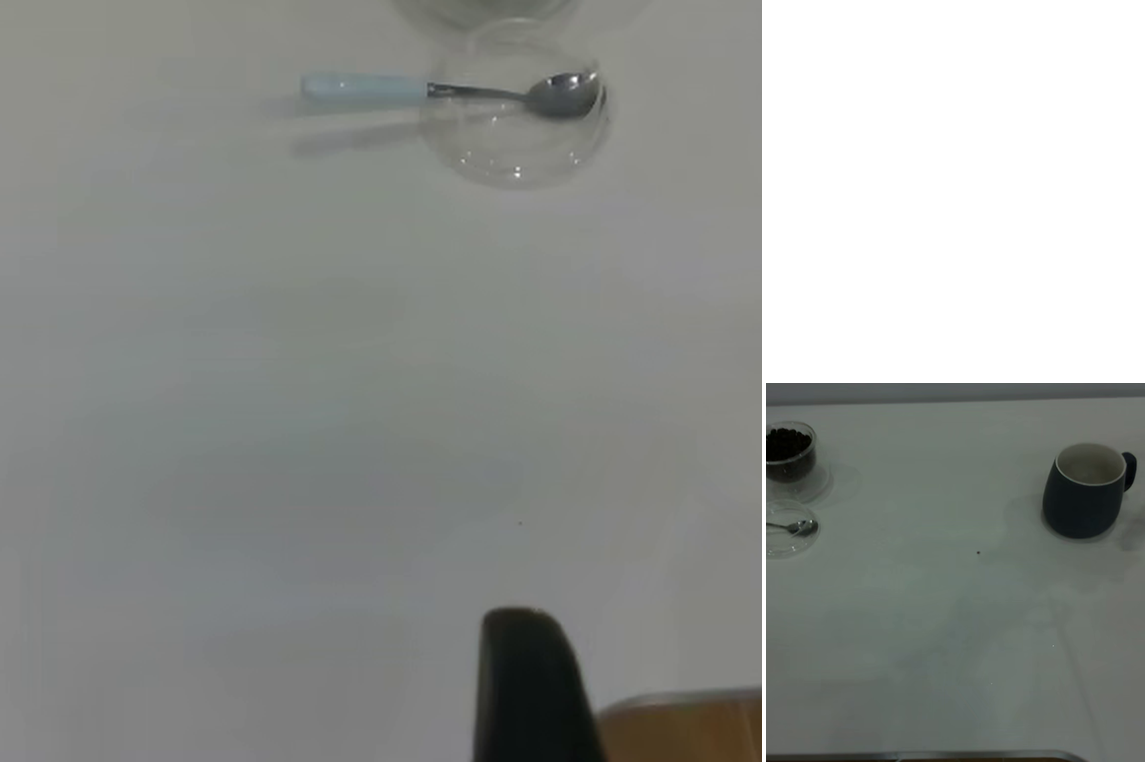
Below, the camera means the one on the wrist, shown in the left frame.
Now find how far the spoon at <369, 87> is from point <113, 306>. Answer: ~16.3 cm
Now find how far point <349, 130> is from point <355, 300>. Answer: ~9.2 cm
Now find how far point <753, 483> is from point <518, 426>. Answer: ~9.6 cm
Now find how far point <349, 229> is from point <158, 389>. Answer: ~11.5 cm
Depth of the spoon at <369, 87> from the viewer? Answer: ~58.0 cm
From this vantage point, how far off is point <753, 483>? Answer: ~49.9 cm
